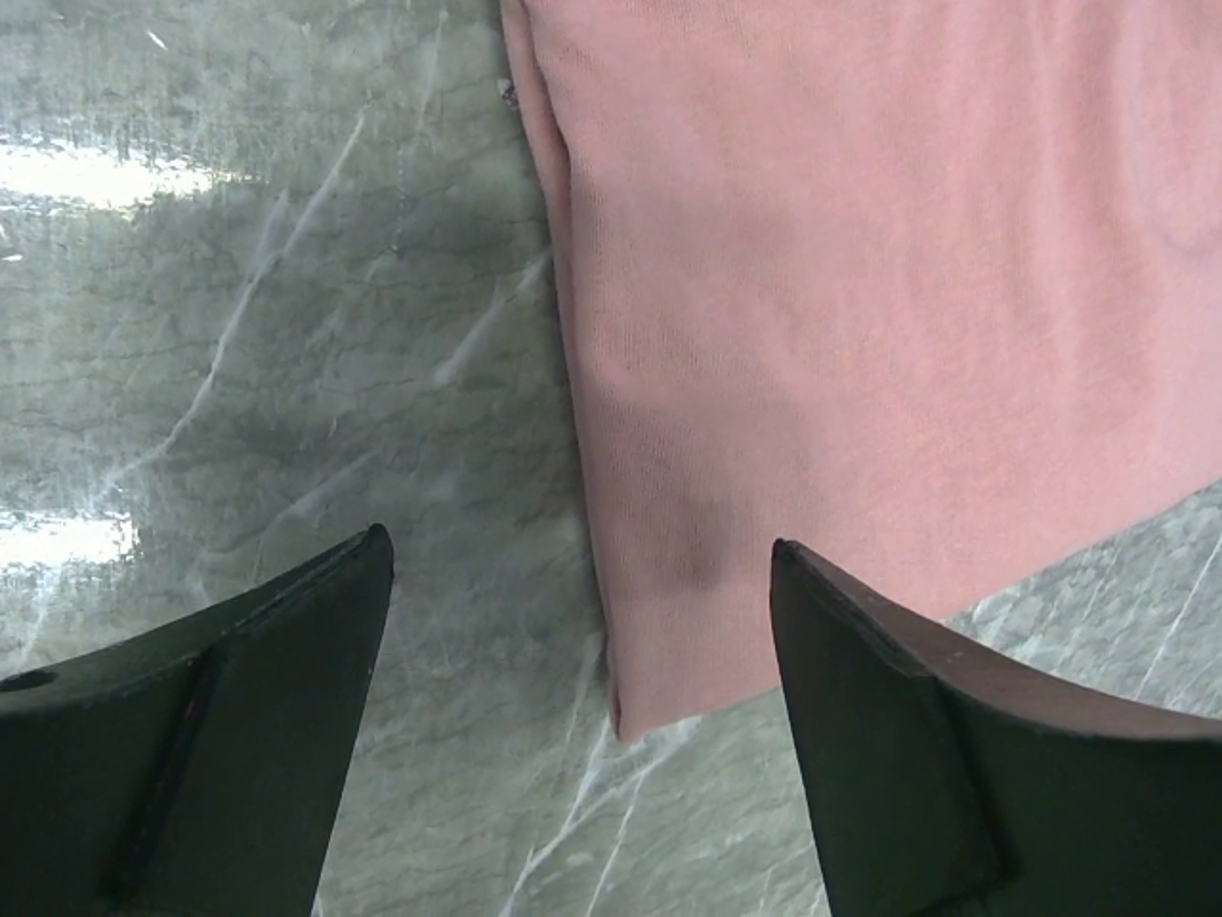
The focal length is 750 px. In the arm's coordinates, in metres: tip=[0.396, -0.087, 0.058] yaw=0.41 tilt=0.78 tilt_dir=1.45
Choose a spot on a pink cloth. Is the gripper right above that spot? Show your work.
Pink cloth: pixel (888, 249)
Where the gripper would land: (507, 496)
Gap right in the image: about 0.108 m
Gap up in the image: about 0.063 m
Image right, in the arm's axes = (cos(yaw), sin(yaw)) = (cos(0.41), sin(0.41)) = (0.917, 0.399)
Image up, in the arm's axes = (-sin(yaw), cos(yaw)) = (-0.399, 0.917)
Move = gap right * image right + gap up * image up = 0.108 * (0.917, 0.399) + 0.063 * (-0.399, 0.917) = (0.074, 0.101) m
New position = tip + move = (0.396, -0.087) + (0.074, 0.101) = (0.470, 0.014) m
Distance to move = sqrt(0.074^2 + 0.101^2) = 0.125 m
Lined up (within 0.02 m)? 0.125 >= 0.02, so no
